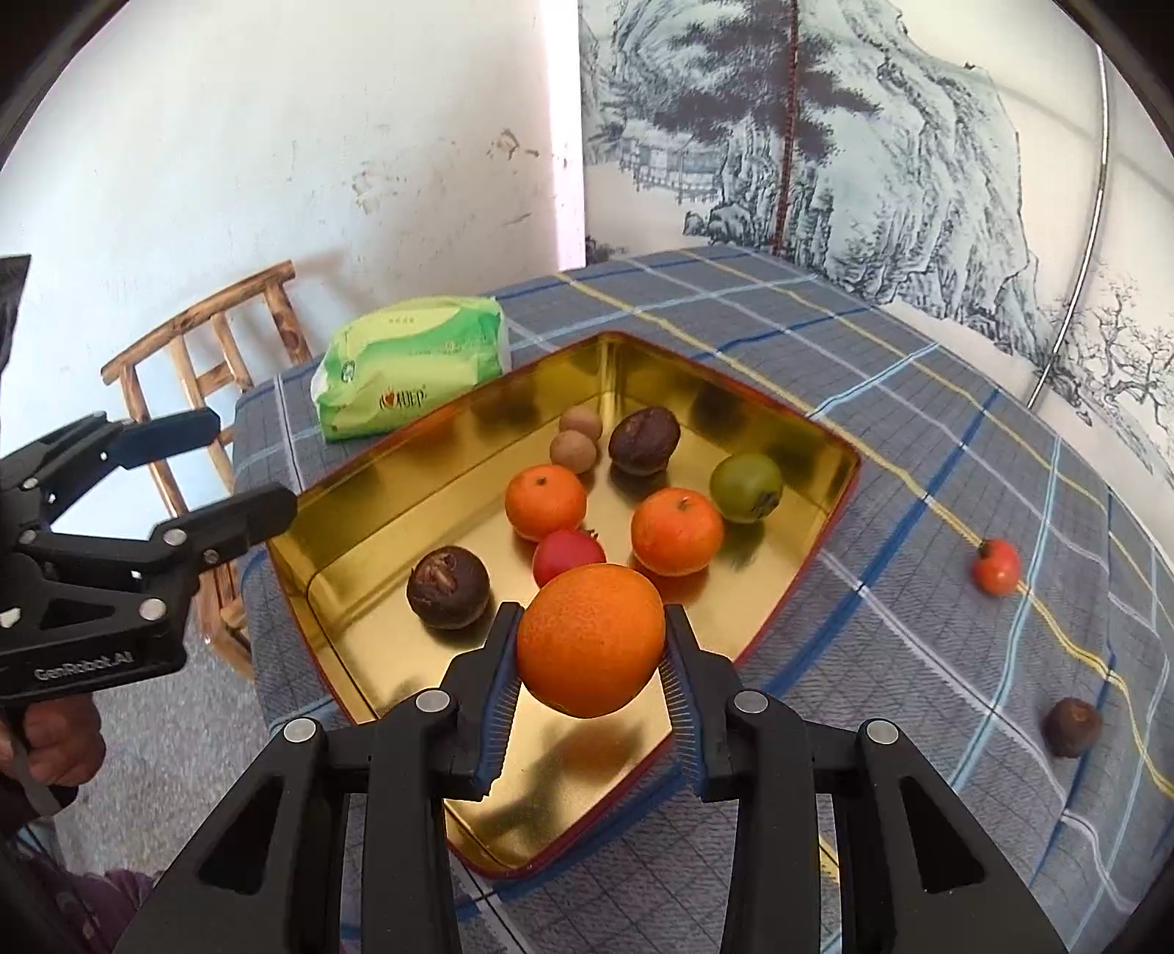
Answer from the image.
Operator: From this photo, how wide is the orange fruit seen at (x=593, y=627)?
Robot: Somewhere near 3.4 centimeters.
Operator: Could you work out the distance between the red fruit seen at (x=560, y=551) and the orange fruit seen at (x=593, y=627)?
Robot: ~9.1 centimeters
